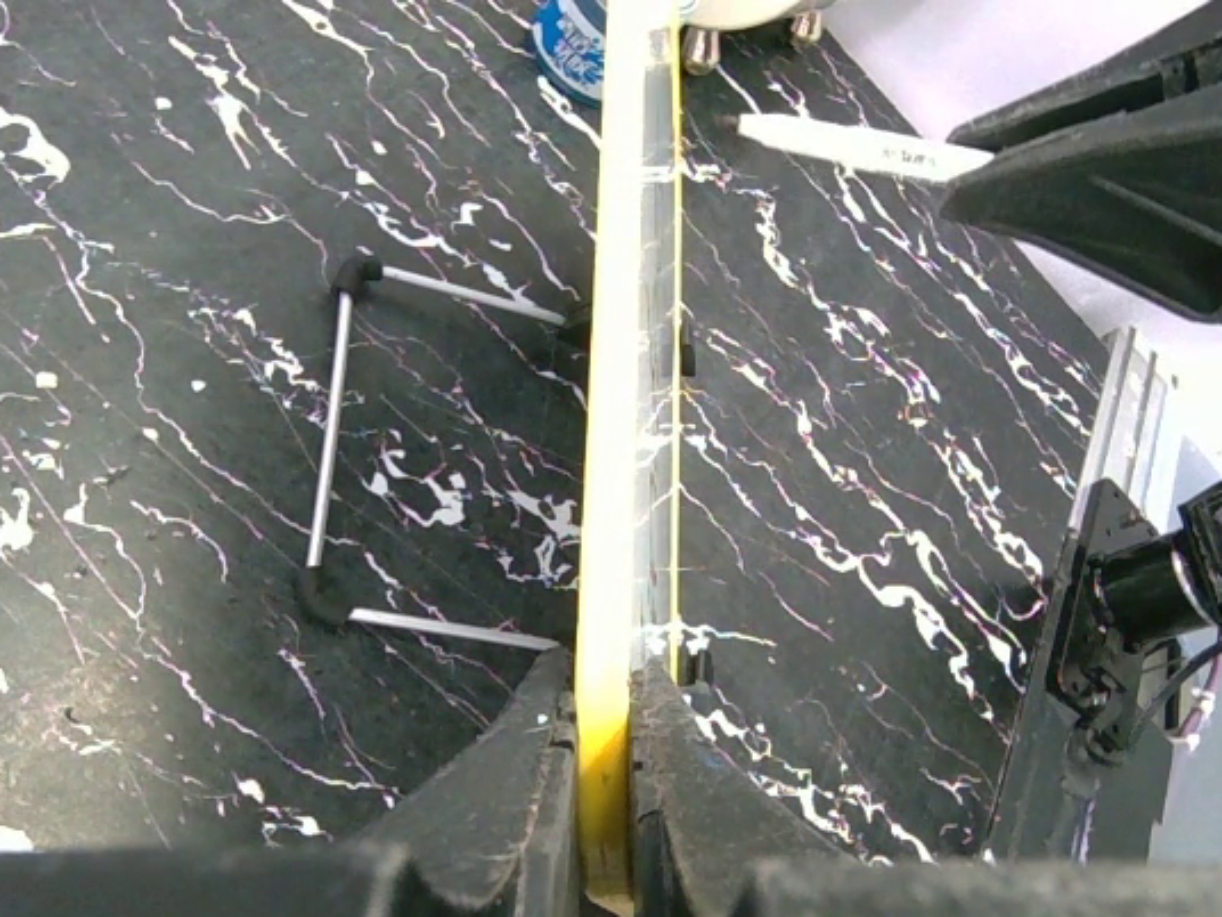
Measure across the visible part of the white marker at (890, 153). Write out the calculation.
True size ≈ 6.5 cm
Endpoints: (736, 128), (979, 168)
Apparent size = √((979 - 736)² + (168 - 128)²) = 246 px
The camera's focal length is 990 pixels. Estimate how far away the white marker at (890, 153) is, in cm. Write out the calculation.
Distance = focal length · true size / apparent size = 990 · 6.5 / 246 = 26.2 cm
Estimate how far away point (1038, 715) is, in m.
0.560
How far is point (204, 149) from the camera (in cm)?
39.2
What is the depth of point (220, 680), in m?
0.327
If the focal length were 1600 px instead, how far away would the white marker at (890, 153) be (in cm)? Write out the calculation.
Distance = focal length · true size / apparent size = 1600 · 6.5 / 246 = 42.3 cm
